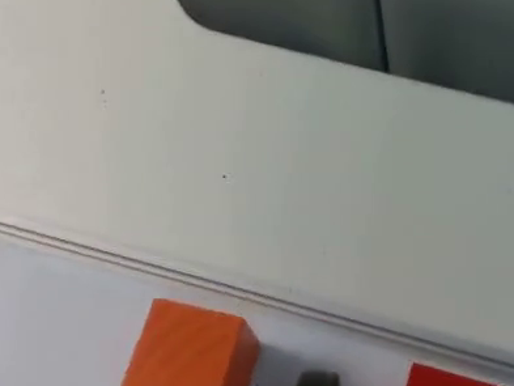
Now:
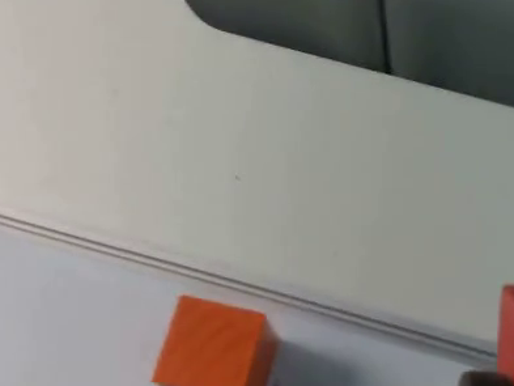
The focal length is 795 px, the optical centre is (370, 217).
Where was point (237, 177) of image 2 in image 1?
[224, 180]
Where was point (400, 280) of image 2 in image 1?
[387, 285]
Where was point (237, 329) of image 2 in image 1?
[212, 334]
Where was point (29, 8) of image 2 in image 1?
[22, 12]
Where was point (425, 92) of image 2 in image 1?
[417, 92]
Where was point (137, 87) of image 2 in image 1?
[127, 89]
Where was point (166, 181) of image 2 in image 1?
[153, 184]
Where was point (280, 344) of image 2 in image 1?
[261, 349]
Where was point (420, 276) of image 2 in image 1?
[408, 281]
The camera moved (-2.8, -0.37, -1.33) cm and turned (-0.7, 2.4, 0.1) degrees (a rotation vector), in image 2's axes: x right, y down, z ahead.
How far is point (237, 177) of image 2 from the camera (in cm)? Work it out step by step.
Match in image 1: (224, 180)
Lens distortion: small
Corrected for the turn = (224, 180) rotated by (0.7, -2.4, -0.1) degrees = (189, 170)
Disparity in x = 189 - 237 = -48 px
Pixels from centre = 189 - 370 = -181 px
Depth = (focal length * move right - pixels from centre * move ahead) / disparity = (795 * (-2.8) - (-181) * (-1.33)) / (-48) = (-2226 - 240.73) / (-48) = -2466.73 / (-48) = 51.4 cm
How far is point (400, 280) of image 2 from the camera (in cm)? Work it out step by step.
Match in image 1: (387, 285)
Lens distortion: small
Corrected for the turn = (387, 285) rotated by (0.7, -2.4, -0.1) degrees = (354, 275)
Disparity in x = 354 - 400 = -46 px
Pixels from centre = 354 - 370 = -16 px
Depth = (focal length * move right - pixels from centre * move ahead) / disparity = (795 * (-2.8) - (-16) * (-1.33)) / (-46) = (-2226 - 21.28) / (-46) = -2247.28 / (-46) = 48.9 cm
